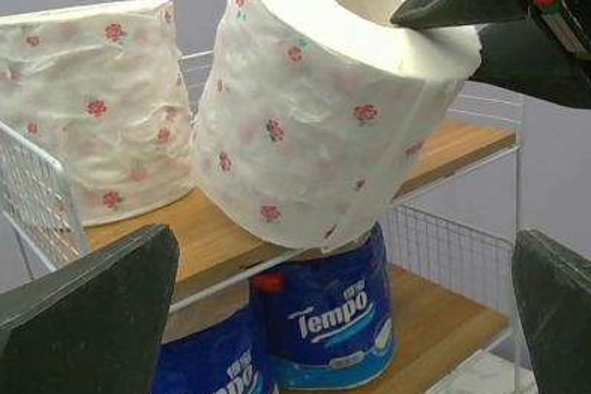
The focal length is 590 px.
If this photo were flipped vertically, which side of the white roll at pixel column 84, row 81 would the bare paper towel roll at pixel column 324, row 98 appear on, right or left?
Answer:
right
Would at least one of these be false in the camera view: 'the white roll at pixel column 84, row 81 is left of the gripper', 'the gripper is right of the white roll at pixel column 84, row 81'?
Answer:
no
